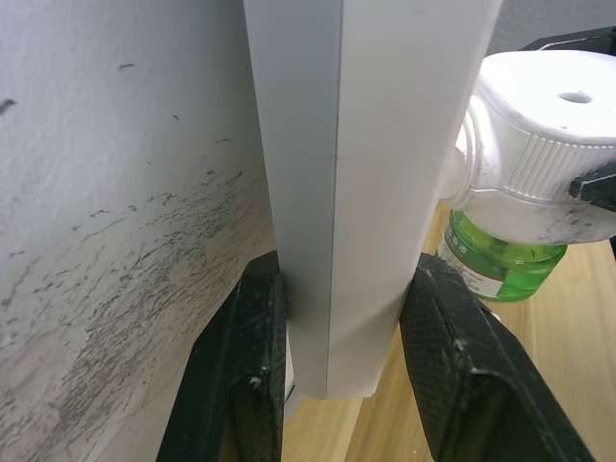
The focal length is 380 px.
camera range to the spot at (302, 304):
8.3 centimeters
sensor-to-spot at (432, 274) distance:
7.6 centimeters
the spot at (288, 277) z-depth:
7.9 centimeters
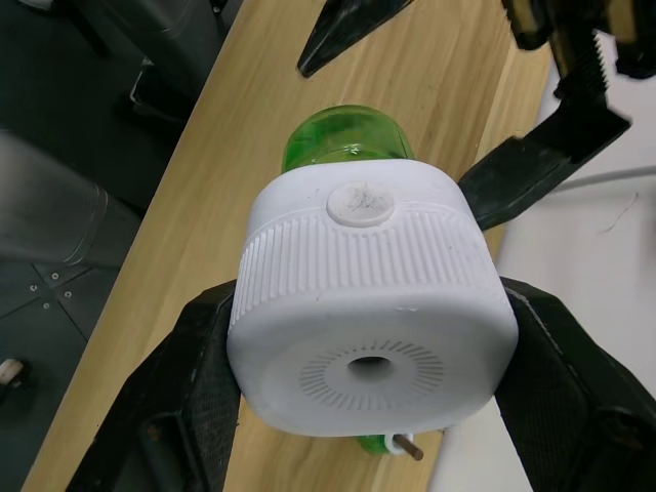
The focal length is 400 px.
camera range to the spot at (201, 171):
28.2 centimeters
sensor-to-spot at (342, 401) distance:
8.8 centimeters
the spot at (101, 361) z-depth:
25.8 centimeters
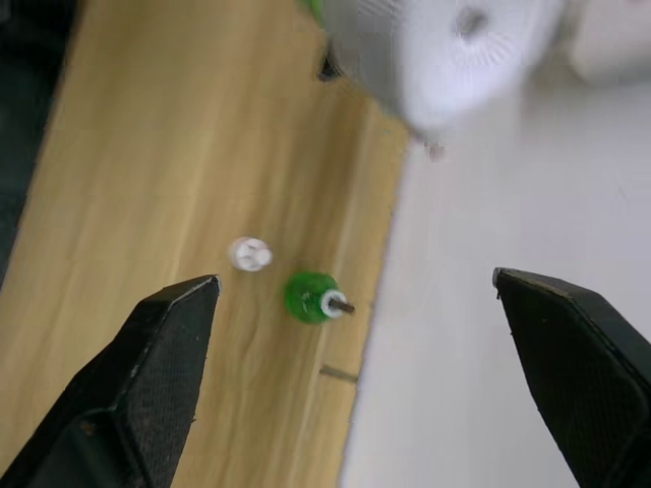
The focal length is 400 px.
camera range to the spot at (174, 453):
7.2 centimeters
sensor-to-spot at (337, 201) distance:
36.8 centimeters
the spot at (106, 269) z-depth:
27.3 centimeters
